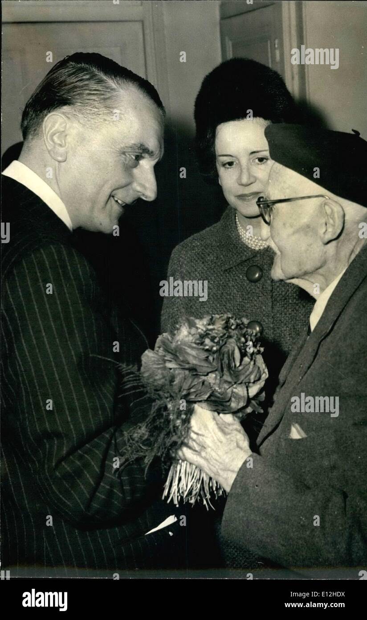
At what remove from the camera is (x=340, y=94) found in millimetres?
2477

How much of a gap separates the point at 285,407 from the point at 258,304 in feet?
1.49

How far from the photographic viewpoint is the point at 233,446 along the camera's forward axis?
7.06ft

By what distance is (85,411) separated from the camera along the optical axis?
221 centimetres

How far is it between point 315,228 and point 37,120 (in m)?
1.14

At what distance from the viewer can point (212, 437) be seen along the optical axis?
2154 mm

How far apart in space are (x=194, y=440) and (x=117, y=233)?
2.89 ft

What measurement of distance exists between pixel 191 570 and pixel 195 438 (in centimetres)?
65

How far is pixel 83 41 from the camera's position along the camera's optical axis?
2.47 m

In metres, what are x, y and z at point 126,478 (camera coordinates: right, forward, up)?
(-0.21, 2.27, -0.62)

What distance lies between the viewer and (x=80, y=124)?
2.36 m

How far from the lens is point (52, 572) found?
2434mm

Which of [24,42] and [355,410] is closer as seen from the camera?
[355,410]

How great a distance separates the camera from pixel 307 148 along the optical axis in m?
2.21

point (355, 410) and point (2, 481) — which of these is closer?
point (355, 410)

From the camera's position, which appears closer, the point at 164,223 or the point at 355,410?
the point at 355,410

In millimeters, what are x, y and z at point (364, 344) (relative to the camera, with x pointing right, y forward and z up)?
(582, 1998, -111)

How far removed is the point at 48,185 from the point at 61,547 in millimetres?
1381

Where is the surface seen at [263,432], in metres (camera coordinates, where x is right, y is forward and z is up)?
(0.29, 2.28, -0.45)

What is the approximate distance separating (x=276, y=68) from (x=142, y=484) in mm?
1693

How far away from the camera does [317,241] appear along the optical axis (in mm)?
2162
